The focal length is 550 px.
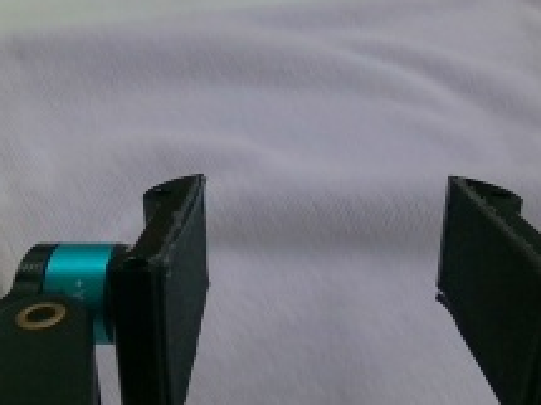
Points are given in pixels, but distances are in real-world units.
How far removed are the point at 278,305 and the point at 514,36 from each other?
0.248 meters

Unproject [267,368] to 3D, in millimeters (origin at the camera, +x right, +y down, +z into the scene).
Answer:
(-1, 45, 149)

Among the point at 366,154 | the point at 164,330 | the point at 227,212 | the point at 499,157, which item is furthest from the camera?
the point at 499,157

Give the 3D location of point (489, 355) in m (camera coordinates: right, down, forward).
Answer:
(0.034, 0.024, 0.084)

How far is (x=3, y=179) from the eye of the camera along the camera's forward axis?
0.565 ft

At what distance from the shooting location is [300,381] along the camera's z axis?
0.488 ft

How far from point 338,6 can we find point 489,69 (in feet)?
0.282

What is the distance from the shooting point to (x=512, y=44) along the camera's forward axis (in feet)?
1.030

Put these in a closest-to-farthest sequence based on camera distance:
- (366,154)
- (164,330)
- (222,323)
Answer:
(164,330) < (222,323) < (366,154)

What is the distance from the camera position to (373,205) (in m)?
0.188

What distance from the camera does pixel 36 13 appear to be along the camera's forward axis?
247mm

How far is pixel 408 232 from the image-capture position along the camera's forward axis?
0.189 meters

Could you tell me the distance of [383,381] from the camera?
0.154m

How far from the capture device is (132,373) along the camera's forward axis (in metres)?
0.073

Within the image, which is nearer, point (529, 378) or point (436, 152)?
point (529, 378)

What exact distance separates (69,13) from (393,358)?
0.208m

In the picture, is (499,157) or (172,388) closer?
(172,388)

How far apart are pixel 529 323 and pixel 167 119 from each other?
0.161 meters

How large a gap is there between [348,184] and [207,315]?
0.224 ft

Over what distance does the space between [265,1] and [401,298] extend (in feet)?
0.637

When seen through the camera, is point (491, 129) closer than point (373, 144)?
No

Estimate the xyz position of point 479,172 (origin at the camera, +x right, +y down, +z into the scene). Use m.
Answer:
(0.085, -0.012, 0.222)

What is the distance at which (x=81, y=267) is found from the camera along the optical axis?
76mm
